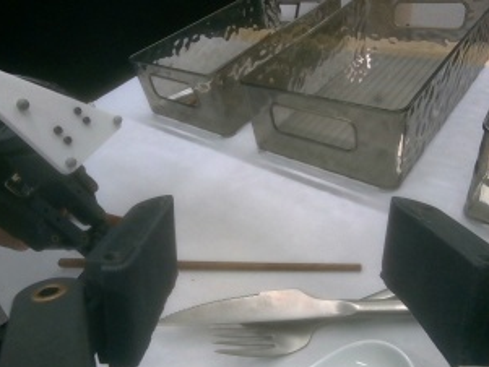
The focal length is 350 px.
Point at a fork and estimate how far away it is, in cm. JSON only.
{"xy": [267, 338], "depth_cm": 21.9}
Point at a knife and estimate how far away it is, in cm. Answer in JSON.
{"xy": [280, 304], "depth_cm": 22.1}
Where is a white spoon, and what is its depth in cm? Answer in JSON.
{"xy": [369, 364], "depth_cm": 18.6}
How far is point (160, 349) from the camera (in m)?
0.232
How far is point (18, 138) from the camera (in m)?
0.190
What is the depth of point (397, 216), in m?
0.096
